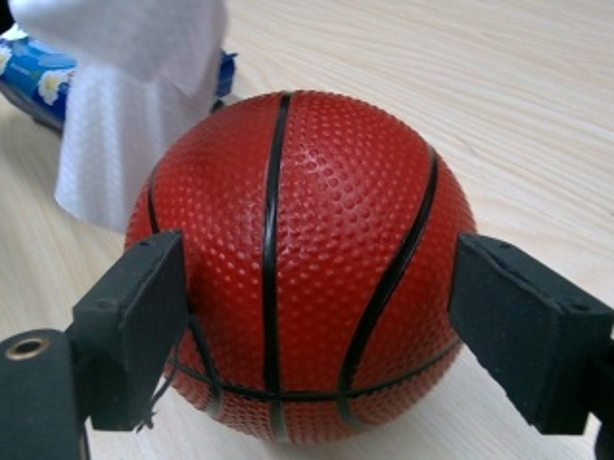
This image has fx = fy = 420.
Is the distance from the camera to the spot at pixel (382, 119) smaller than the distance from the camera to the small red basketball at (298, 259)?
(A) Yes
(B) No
(B)
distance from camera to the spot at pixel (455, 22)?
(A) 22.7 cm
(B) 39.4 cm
(B)
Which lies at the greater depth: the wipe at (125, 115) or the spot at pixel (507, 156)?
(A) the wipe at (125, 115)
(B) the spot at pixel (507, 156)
(B)
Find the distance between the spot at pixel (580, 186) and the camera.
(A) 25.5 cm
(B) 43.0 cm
(A)
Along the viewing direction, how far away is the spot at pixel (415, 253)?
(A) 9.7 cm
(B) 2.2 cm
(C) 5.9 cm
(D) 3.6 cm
(A)
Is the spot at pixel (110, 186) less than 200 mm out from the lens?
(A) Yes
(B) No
(A)
